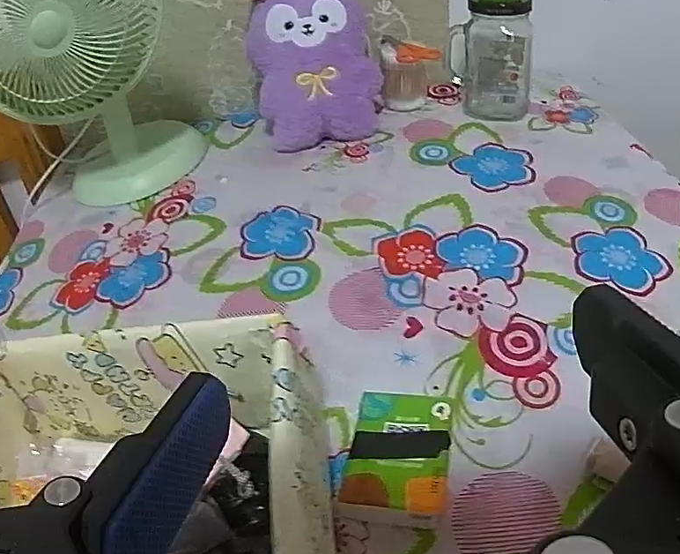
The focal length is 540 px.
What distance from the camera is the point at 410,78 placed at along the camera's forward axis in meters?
0.622

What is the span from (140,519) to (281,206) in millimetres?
446

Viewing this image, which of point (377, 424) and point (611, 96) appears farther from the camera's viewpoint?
point (611, 96)

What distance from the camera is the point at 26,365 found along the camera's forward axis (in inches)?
10.68

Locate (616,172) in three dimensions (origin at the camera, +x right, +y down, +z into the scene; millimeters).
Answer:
(275, -103, 486)

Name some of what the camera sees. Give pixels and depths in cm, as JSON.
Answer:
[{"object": "green desk fan", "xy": [61, 41], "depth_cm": 40.9}, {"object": "green-lidded jar", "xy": [497, 50], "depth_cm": 54.7}, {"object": "cream patterned fabric box", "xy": [303, 500], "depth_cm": 19.9}]

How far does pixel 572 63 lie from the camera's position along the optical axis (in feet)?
2.303

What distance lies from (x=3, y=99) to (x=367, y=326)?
0.420 meters

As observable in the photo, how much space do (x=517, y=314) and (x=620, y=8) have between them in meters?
0.578

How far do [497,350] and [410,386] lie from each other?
0.210 feet

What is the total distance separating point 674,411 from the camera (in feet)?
0.190

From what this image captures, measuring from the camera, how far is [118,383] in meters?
0.280

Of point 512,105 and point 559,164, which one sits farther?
point 512,105

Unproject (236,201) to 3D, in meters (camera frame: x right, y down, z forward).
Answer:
(-0.105, -0.073, 0.536)

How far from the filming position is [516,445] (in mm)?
293

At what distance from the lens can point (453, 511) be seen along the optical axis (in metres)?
0.271

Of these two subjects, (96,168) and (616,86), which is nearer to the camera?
(96,168)

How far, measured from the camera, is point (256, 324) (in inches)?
10.30
